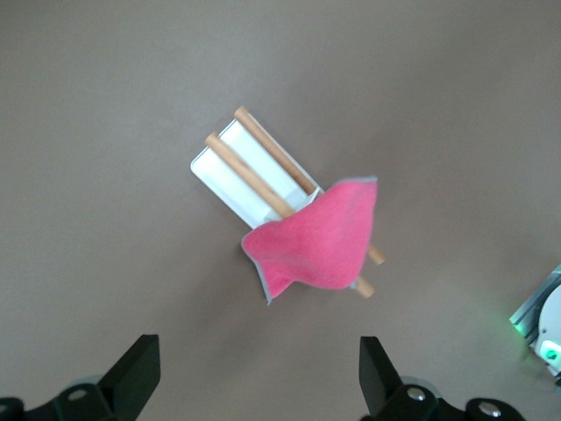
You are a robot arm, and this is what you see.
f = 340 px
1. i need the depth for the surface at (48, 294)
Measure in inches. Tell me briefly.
The surface at (48, 294) lies at roughly 16 in from the camera.
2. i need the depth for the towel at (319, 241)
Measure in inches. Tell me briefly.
The towel at (319, 241) lies at roughly 13 in from the camera.
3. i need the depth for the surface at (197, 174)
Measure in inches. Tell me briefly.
The surface at (197, 174) lies at roughly 17 in from the camera.
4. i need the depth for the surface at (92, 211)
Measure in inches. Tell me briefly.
The surface at (92, 211) lies at roughly 16 in from the camera.
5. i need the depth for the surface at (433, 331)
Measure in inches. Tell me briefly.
The surface at (433, 331) lies at roughly 22 in from the camera.
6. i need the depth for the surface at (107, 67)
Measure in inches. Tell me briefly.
The surface at (107, 67) lies at roughly 16 in from the camera.
